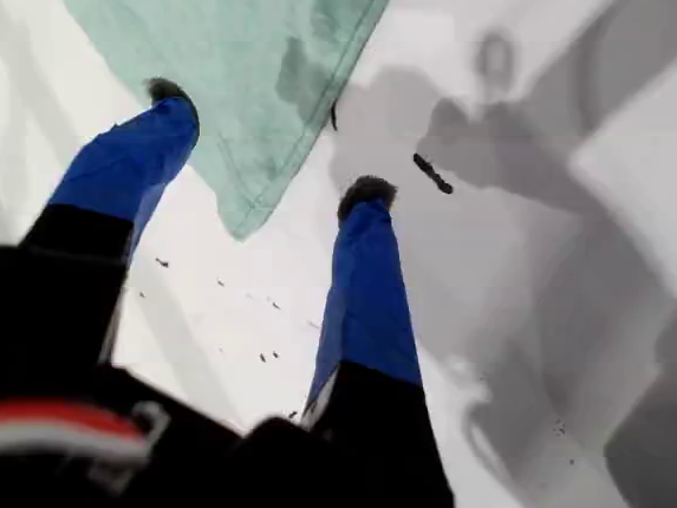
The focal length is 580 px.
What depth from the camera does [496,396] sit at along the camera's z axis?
0.185 meters

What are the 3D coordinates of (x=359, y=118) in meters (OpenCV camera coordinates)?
(0.007, -0.043, 0.185)

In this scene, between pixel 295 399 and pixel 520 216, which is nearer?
pixel 520 216

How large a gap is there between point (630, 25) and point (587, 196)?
4.1 centimetres

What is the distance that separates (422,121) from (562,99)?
0.134ft

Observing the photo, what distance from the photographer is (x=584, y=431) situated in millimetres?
169

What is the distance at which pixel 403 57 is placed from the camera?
0.169 m

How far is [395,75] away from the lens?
0.172m

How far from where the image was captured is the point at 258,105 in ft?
0.695

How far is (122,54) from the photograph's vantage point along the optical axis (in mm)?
252

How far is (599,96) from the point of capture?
0.139 m

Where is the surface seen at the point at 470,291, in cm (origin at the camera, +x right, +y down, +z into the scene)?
(4.1, 1.1, 17.8)

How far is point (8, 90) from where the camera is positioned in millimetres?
332

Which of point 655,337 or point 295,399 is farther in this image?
point 295,399

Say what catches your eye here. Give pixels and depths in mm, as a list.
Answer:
- fabric (242, 49): 206 mm

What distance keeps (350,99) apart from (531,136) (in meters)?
0.060

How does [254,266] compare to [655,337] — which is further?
[254,266]

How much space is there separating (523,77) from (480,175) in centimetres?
2.9
